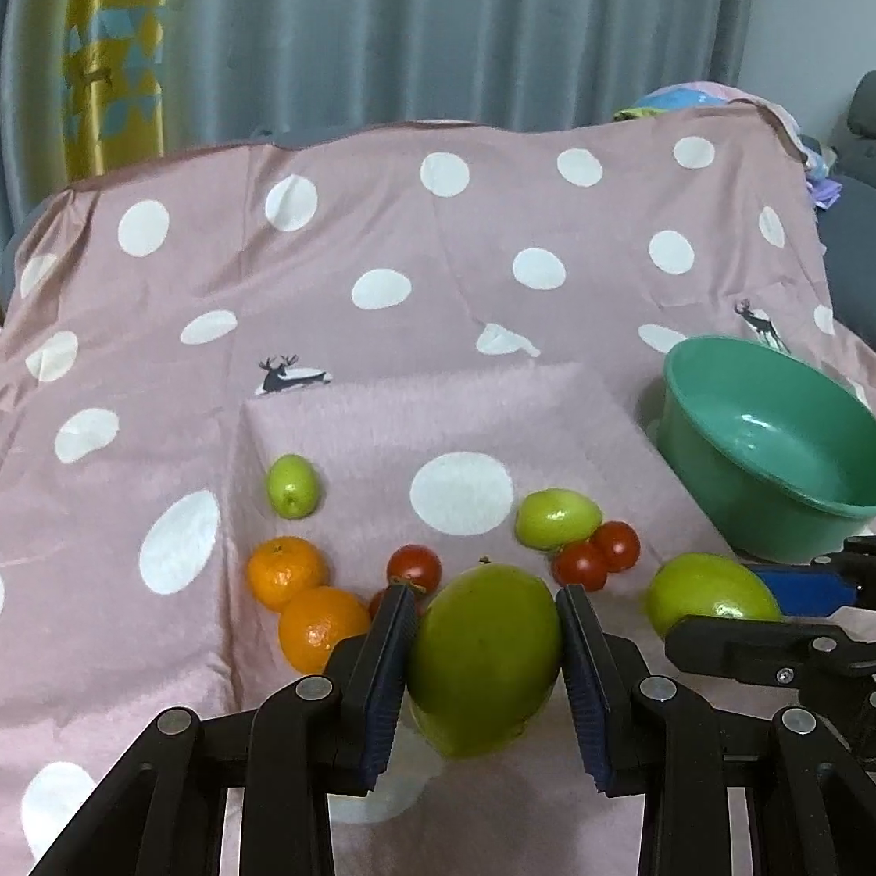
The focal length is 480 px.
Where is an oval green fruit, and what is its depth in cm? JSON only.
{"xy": [557, 517], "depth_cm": 27.0}
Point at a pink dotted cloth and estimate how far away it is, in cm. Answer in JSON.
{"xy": [412, 290], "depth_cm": 51.2}
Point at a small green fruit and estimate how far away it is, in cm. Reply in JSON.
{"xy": [291, 487], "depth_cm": 27.5}
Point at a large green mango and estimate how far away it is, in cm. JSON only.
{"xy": [482, 673], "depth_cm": 9.1}
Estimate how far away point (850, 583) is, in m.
0.130
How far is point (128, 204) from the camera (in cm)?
39.1
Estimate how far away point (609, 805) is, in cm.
16.6
